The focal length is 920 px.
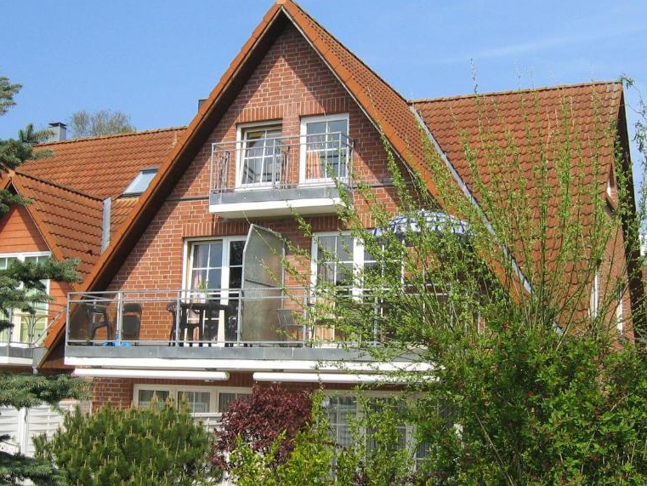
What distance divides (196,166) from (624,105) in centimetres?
856

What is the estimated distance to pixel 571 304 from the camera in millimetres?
8824

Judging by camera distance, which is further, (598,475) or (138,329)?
(138,329)

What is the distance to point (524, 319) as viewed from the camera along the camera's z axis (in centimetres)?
832

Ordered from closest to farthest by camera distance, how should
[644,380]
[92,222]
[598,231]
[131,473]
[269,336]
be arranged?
[644,380] → [598,231] → [131,473] → [269,336] → [92,222]

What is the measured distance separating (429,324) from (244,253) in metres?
6.97

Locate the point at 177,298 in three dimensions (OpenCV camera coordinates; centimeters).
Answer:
(-257, 97, 1606)

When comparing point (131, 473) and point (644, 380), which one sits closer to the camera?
point (644, 380)

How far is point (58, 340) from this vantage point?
57.9ft

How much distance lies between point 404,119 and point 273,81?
8.56ft

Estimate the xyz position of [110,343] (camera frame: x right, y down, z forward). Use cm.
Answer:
(-380, 179, 1627)

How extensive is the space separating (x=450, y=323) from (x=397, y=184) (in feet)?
5.52

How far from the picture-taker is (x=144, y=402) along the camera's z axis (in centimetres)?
1759

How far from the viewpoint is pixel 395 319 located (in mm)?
9074

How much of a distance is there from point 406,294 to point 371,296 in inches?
20.8

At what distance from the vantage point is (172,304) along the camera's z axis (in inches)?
641

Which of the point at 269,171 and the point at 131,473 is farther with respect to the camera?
the point at 269,171

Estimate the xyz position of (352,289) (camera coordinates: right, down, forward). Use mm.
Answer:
(332, 537, 10523)

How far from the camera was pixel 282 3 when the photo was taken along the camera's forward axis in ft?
55.3

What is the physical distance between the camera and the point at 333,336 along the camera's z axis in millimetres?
14474

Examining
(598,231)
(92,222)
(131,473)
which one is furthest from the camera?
(92,222)

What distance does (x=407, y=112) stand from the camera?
61.6 ft

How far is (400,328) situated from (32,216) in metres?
12.6
